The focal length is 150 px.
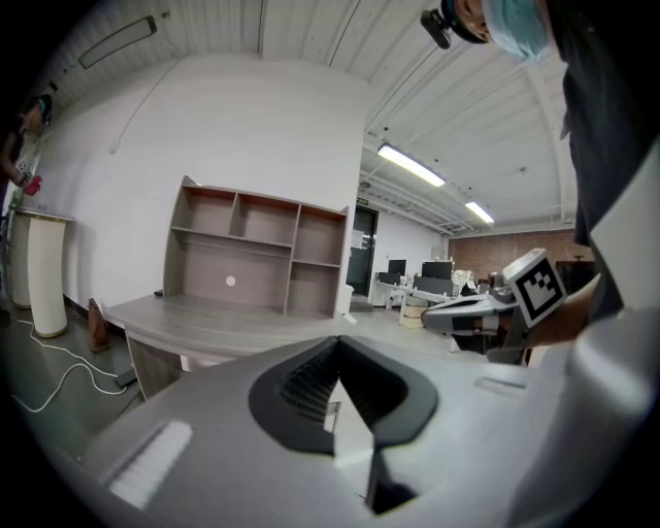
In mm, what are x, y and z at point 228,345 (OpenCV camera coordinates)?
(-291, 236, 359)

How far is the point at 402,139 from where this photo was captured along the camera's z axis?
1765mm

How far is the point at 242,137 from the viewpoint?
715mm

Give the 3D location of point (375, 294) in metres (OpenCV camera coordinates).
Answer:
(1.135, 0.827, 3.878)

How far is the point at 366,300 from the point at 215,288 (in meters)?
3.554

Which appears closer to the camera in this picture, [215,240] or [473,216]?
[215,240]

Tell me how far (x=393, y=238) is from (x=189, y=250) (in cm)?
420.9

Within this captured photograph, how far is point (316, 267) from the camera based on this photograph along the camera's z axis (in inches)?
34.24

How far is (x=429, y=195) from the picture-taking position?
3.008 meters

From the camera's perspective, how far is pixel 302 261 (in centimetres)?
72.3

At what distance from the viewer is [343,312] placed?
138.0 centimetres

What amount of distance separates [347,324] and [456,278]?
3.103 metres

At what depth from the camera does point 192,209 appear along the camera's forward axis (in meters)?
0.646

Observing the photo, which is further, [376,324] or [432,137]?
[376,324]

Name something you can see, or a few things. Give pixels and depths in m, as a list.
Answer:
- desk (206,319): 0.471 m

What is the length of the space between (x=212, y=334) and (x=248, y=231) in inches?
21.31

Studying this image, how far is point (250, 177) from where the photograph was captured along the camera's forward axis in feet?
2.454

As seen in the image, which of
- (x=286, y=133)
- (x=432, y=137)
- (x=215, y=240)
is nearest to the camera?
(x=215, y=240)
